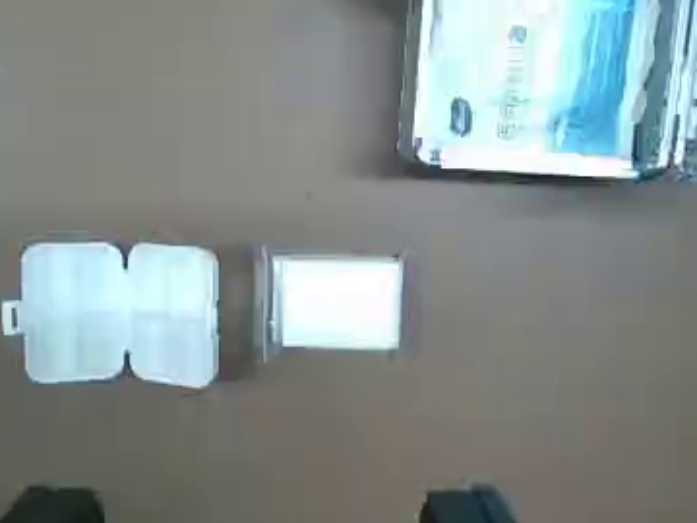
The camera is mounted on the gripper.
### Which is farther from the spot the photo was taken from, the spot at column 293, row 434 or the spot at column 517, row 22?
the spot at column 293, row 434

### distance camera the spot at column 546, row 394
(Unit: cm)
about 62 cm

### Of the bandage near column 339, row 305 and the spot at column 630, row 43, is the latter farther from the camera? Answer yes or no.
no

### what is distance of the spot at column 128, row 124 to the camera
(Unit: cm)
about 57 cm

### does the spot at column 326, row 2 exceed 100 cm in distance from the camera
Answer yes or no.
no

### depth from camera for the spot at column 119, row 365
(Unit: cm)
about 59 cm

